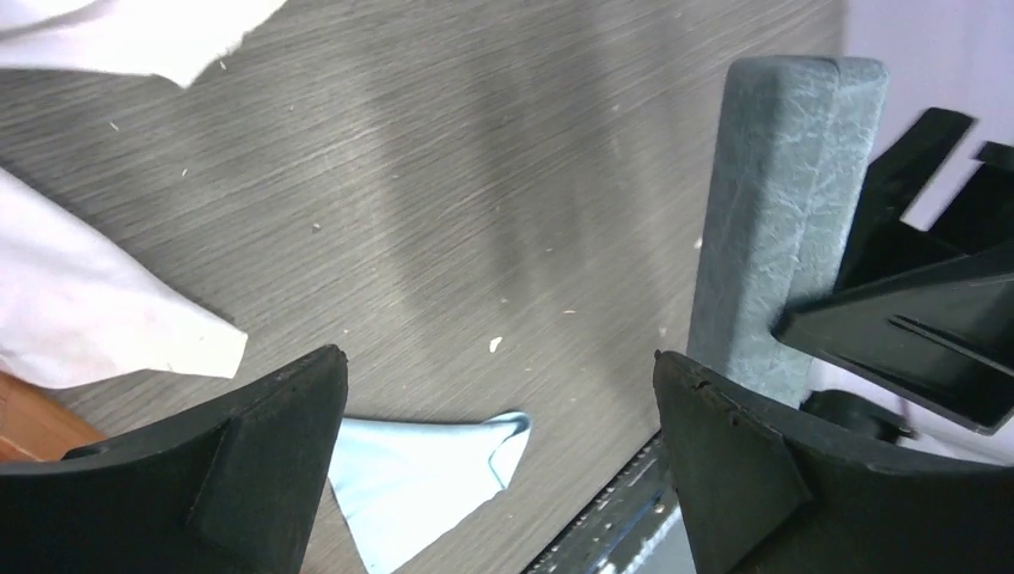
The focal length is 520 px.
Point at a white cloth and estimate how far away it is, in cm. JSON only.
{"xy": [96, 323], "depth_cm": 17.7}
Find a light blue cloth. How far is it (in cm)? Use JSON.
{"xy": [413, 472], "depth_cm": 29.3}
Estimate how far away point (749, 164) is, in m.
0.174
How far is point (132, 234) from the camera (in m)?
0.186
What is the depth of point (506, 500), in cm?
35.8
